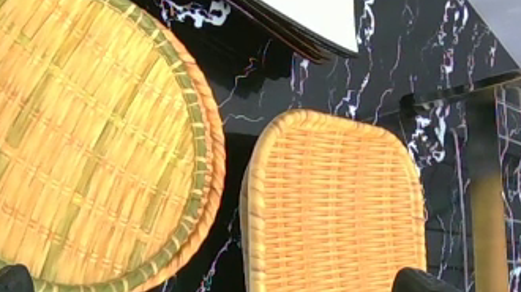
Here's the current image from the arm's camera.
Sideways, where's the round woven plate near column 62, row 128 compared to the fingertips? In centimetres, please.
left by 8.8
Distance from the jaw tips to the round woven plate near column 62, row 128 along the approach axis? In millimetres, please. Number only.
163
